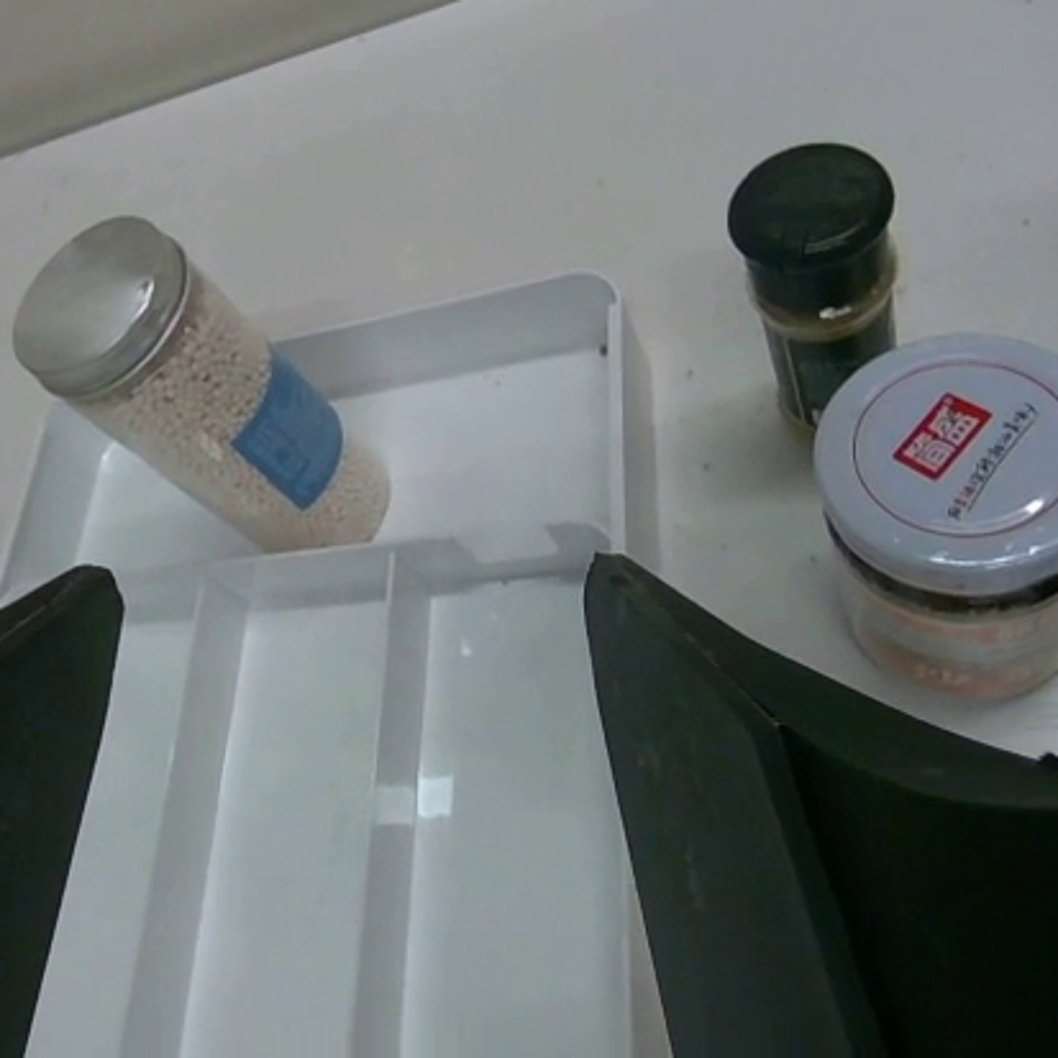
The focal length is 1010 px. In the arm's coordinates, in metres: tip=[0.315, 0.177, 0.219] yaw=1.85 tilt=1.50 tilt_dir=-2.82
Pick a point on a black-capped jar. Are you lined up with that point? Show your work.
Black-capped jar: pixel (808, 213)
Where the gripper would land if lowered vertically: (674, 864)
Offset right in the picture ≈ 0.083 m
Offset up in the picture ≈ 0.128 m
Picture right, in the arm's axes = (cos(yaw), sin(yaw)) = (cos(1.85), sin(1.85)) = (-0.276, 0.961)
Picture up, in the arm's axes = (-sin(yaw), cos(yaw)) = (-0.961, -0.276)
Move = offset right * picture right + offset up * picture up = 0.083 * (-0.276, 0.961) + 0.128 * (-0.961, -0.276) = (-0.146, 0.044) m
Target = tip + move = (0.315, 0.177) + (-0.146, 0.044) = (0.169, 0.221) m
Distance to move = sqrt((-0.146)^2 + 0.044^2) = 0.152 m
Lined up (within 0.02 m)? 0.152 >= 0.02, so no
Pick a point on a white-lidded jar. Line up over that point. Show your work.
White-lidded jar: pixel (969, 449)
Where the gripper would land if lowered vertically: (674, 864)
Offset right in the picture ≈ 0.098 m
Offset up in the picture ≈ 0.057 m
Picture right, in the arm's axes = (cos(yaw), sin(yaw)) = (cos(1.85), sin(1.85)) = (-0.276, 0.961)
Picture up, in the arm's axes = (-sin(yaw), cos(yaw)) = (-0.961, -0.276)
Move = offset right * picture right + offset up * picture up = 0.098 * (-0.276, 0.961) + 0.057 * (-0.961, -0.276) = (-0.082, 0.078) m
Target = tip + move = (0.315, 0.177) + (-0.082, 0.078) = (0.233, 0.255) m
Distance to move = sqrt((-0.082)^2 + 0.078^2) = 0.113 m
Lined up before moving (within 0.02 m)? 0.113 >= 0.02, so no
